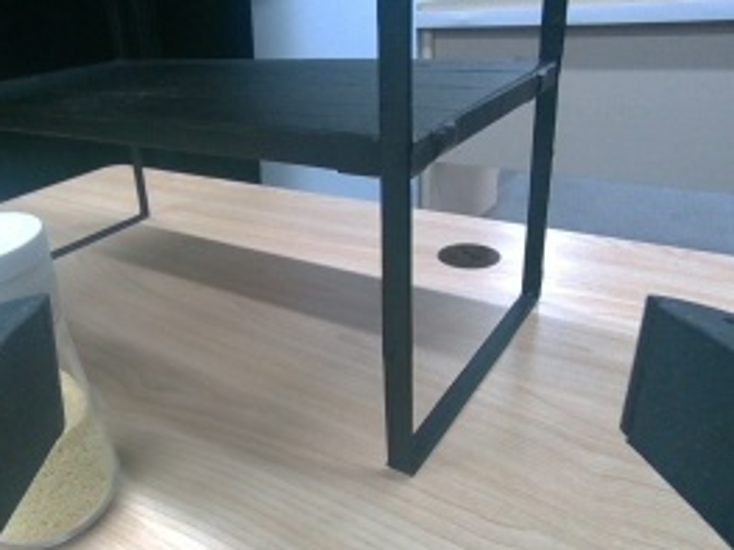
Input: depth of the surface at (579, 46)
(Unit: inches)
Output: About 60.9 inches
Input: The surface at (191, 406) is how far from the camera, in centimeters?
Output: About 33.2 centimeters
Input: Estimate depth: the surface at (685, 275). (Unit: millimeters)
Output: About 477 millimeters
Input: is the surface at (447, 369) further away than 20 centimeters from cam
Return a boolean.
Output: True
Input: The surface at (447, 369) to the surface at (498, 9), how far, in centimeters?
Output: About 142.9 centimeters
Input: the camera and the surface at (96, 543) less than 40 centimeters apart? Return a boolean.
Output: True
